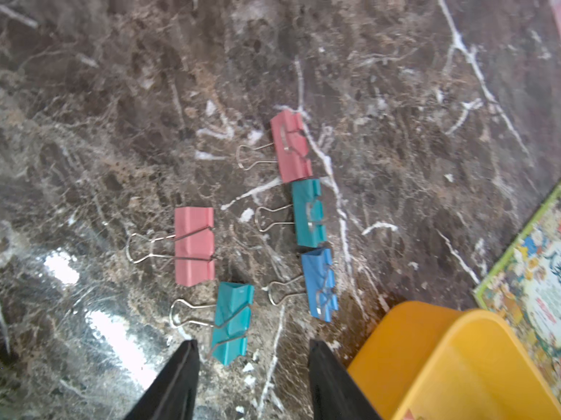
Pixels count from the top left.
lateral correction for the yellow storage box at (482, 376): Right.
TCP aim correction toward the pink clip at (287, 124): Right 26 millimetres, then up 63 millimetres.
forward gap from the jaw tips along the approach axis to the pink clip at (287, 124): 132 millimetres.
lateral move to align with the teal clip at (236, 295): Left 12 millimetres.
fingertips to the teal clip at (236, 295) along approach axis: 69 millimetres.
the yellow storage box z distance from camera: 252 millimetres.
